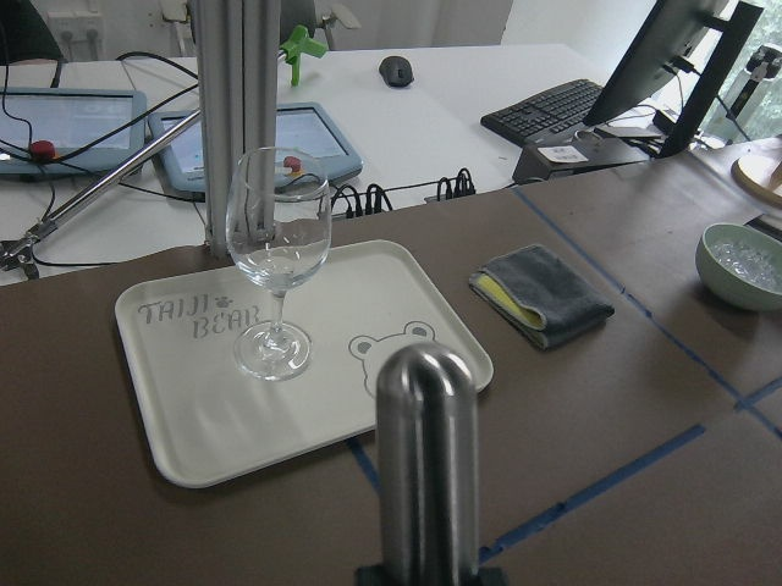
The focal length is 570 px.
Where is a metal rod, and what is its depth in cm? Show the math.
Pixel: (428, 420)
Edges: (378, 465), (475, 463)
Apparent size = √((475 − 378)² + (465 − 463)²) = 97 px
Real size ≈ 2.1 cm
Depth = focal length × real size ÷ apparent size = 570 × 2.1 ÷ 97 = 12.3 cm
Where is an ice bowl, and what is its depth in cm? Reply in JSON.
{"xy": [737, 259], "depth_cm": 70.9}
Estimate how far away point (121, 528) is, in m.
0.387
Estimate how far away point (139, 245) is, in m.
0.715
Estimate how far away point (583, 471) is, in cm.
47.9
